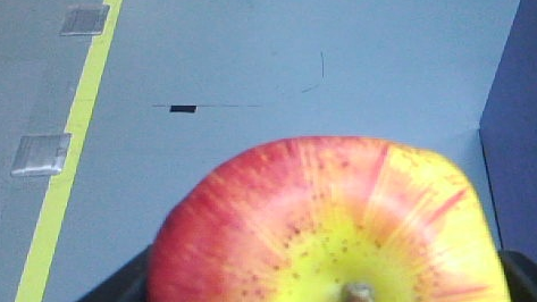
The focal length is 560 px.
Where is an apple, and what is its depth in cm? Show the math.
Location: (329, 299)
Edge pixels: (148, 287), (505, 287)
Apparent size = 505 − 148 = 357 px
Real size ≈ 6.6 cm
Depth = focal length × real size / apparent size = 560 × 6.6 / 357 = 10.4 cm
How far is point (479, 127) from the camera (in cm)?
132.3
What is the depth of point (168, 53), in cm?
148.5
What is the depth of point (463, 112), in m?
1.355
